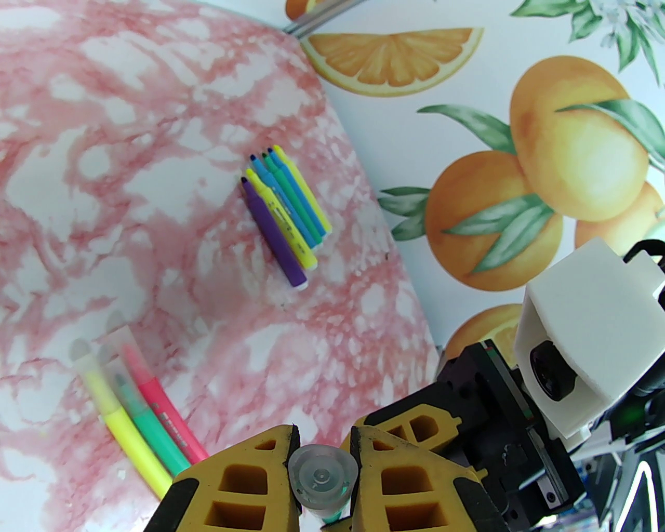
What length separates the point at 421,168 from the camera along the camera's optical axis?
60.4 centimetres

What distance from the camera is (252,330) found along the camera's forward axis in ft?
0.940

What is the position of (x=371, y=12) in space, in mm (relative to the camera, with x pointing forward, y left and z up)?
(524, -91, 482)

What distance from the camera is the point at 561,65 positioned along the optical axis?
0.416 metres

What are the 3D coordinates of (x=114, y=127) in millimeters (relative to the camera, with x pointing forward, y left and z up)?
(216, 160, 108)

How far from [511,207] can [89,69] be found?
25.21 inches

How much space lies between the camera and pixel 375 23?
530 mm

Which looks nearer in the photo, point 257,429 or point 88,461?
point 88,461

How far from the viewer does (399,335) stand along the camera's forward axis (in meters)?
0.536

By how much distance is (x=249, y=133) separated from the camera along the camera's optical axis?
360 millimetres

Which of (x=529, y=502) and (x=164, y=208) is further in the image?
(x=164, y=208)

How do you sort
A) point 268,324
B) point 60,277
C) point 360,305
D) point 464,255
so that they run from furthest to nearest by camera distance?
point 464,255
point 360,305
point 268,324
point 60,277

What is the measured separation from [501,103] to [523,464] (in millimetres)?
586

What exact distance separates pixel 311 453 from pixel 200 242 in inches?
8.90

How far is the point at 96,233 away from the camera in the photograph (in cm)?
19.0

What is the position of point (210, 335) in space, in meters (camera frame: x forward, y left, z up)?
(0.248, 0.083, -0.050)

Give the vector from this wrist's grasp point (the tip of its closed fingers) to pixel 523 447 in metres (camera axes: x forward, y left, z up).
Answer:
(0.011, -0.082, -0.023)

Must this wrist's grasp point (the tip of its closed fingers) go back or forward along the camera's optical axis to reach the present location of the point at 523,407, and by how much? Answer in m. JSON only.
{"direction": "forward", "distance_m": 0.024}

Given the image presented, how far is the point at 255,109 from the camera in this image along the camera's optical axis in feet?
1.252

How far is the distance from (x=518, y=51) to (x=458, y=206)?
0.323 meters

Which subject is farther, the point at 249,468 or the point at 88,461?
the point at 88,461

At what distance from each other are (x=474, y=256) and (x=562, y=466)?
1.837 ft

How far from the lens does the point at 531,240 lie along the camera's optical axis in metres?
0.559

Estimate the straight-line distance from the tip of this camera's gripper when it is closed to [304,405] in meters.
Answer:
0.232

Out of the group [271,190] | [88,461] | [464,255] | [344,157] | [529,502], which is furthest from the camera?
[464,255]

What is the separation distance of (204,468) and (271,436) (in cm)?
2.1

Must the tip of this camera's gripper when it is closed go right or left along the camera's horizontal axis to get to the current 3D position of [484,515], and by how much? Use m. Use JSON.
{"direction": "right", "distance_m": 0.035}
